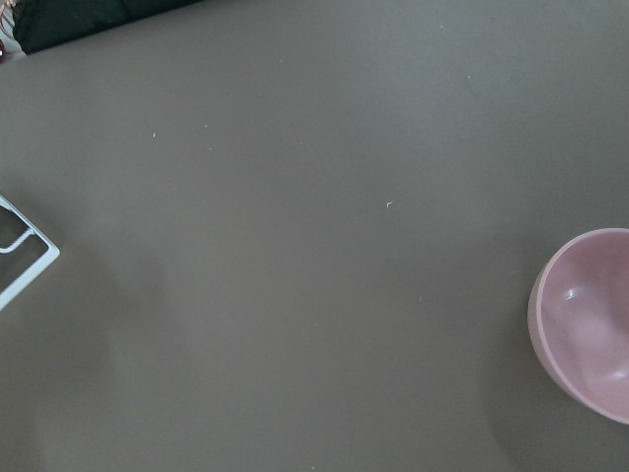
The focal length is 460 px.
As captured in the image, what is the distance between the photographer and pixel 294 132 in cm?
41.2

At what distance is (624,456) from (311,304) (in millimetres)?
262

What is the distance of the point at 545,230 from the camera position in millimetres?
392

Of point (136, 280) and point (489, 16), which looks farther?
point (489, 16)

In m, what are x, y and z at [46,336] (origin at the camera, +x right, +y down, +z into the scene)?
(-0.208, 0.078, 0.356)

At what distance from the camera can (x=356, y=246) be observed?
1.256 feet

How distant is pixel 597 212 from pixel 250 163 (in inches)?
12.02

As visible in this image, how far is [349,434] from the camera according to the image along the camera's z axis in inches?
13.40

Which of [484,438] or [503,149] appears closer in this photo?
[484,438]

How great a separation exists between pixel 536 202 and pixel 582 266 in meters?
0.065

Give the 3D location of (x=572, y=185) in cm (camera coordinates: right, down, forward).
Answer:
(22.7, -4.5, 40.4)

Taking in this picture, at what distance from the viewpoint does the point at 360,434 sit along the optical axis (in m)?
0.341

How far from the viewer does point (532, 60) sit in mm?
441

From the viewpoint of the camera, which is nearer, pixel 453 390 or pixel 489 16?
pixel 453 390

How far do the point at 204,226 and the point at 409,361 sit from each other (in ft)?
0.651

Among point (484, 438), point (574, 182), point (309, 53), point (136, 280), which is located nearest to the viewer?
point (484, 438)

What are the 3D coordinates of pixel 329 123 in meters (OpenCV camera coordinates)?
(0.013, -0.101, 0.416)

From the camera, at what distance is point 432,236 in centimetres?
38.7

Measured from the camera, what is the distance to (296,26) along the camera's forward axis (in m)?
0.445

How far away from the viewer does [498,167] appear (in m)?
0.407

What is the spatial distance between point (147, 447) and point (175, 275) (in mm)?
128

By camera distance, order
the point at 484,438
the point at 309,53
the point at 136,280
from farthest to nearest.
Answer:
the point at 309,53 > the point at 136,280 > the point at 484,438

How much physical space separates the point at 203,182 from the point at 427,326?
0.727 ft
